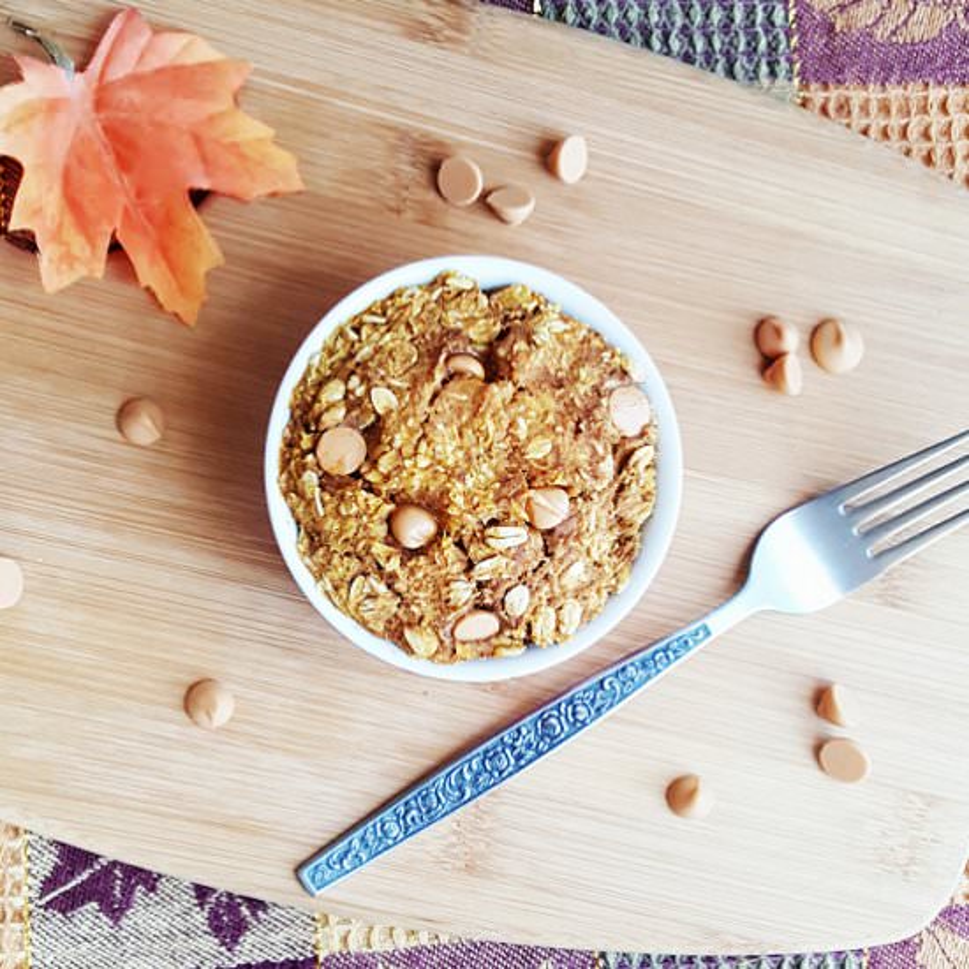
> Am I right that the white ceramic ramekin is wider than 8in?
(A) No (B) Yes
A
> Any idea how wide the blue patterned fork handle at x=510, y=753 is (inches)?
0.4in
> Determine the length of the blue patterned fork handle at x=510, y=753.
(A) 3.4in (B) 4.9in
B
